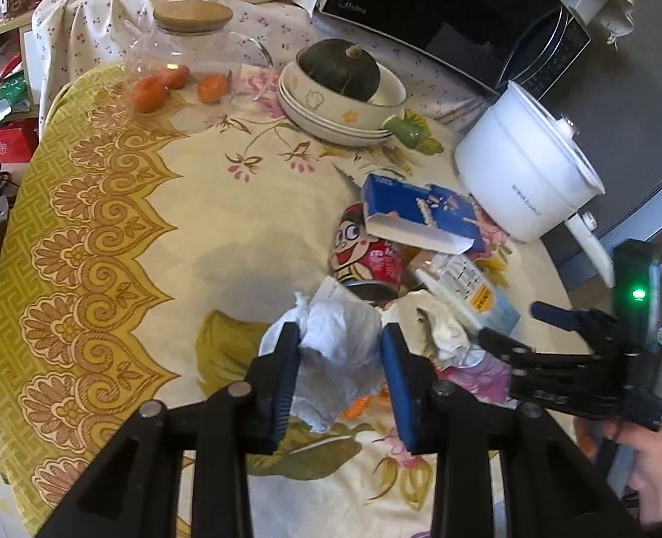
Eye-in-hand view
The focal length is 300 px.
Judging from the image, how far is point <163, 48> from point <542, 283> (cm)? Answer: approx. 59.8 centimeters
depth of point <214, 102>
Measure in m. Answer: approx. 0.295 meters
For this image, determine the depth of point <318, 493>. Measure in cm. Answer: approx. 16.8 centimeters
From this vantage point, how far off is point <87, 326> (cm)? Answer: approx. 15.5 centimeters
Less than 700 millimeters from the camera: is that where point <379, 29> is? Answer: yes
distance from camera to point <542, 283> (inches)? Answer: approx. 15.9 inches
